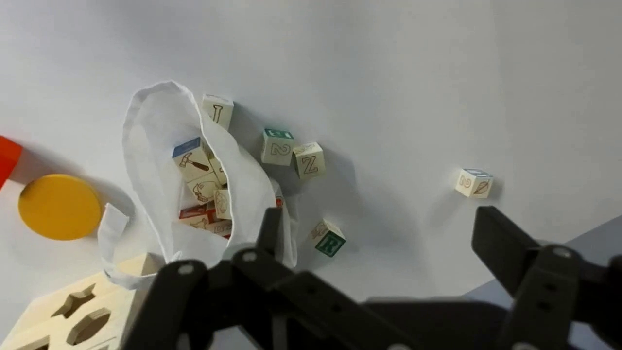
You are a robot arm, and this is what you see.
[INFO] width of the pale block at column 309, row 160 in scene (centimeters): 3
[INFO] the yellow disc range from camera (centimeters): 36
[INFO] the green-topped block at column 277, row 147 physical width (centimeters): 3
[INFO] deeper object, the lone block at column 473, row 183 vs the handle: lone block
